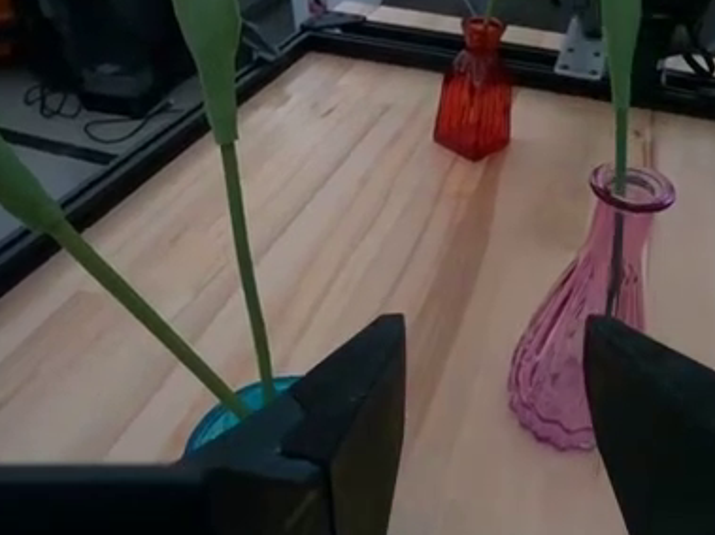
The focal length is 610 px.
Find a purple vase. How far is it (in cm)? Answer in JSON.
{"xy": [548, 398], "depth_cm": 31.0}
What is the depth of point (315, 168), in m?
0.514
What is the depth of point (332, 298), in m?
0.394
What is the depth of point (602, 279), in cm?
27.7
